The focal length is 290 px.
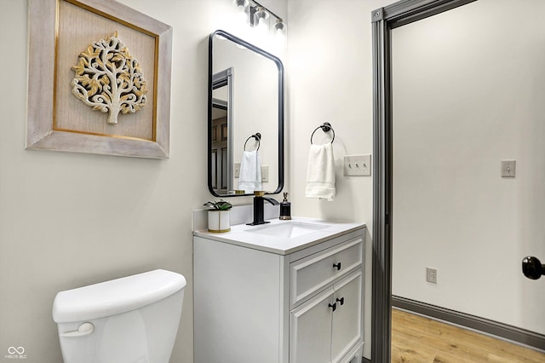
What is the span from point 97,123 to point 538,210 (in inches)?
98.5

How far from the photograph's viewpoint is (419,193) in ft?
7.68

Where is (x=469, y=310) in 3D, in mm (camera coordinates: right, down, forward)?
(1440, 942, 2115)

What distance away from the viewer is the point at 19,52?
3.11 feet

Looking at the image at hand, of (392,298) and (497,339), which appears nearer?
(497,339)

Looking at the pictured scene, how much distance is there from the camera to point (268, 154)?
188 cm

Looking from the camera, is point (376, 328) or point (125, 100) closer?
point (125, 100)

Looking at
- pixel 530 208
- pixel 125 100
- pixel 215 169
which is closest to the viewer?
pixel 125 100

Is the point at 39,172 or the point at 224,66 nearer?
the point at 39,172

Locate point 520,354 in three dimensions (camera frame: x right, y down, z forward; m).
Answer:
(1.56, 1.08, 1.82)

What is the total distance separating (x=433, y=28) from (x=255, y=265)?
2337 millimetres

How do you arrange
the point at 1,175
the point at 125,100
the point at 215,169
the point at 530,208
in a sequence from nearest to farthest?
the point at 1,175
the point at 125,100
the point at 215,169
the point at 530,208

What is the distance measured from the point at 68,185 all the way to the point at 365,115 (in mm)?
1487

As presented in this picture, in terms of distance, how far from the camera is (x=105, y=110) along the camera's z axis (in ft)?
3.70

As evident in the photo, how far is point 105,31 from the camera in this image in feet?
3.74

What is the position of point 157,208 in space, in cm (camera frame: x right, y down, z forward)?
(-52, 12, 130)

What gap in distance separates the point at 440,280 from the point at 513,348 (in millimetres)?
548

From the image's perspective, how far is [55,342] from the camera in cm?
103

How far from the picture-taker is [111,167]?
1.16 meters

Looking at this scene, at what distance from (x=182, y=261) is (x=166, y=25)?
1.09 m

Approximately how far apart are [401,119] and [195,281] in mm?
2052

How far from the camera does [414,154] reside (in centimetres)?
237

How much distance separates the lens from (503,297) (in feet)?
6.48
